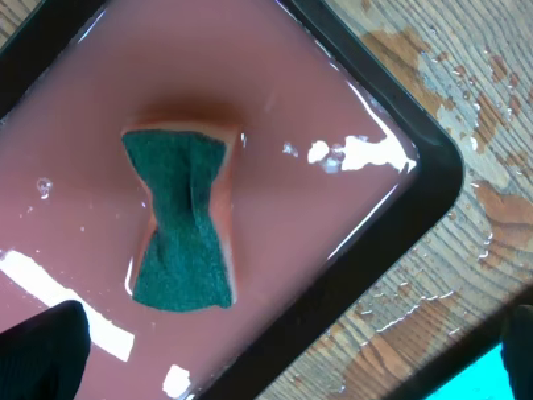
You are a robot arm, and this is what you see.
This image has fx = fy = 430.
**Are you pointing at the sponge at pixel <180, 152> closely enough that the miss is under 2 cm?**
No.

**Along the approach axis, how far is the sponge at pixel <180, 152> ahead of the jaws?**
About 4.1 in along the axis.

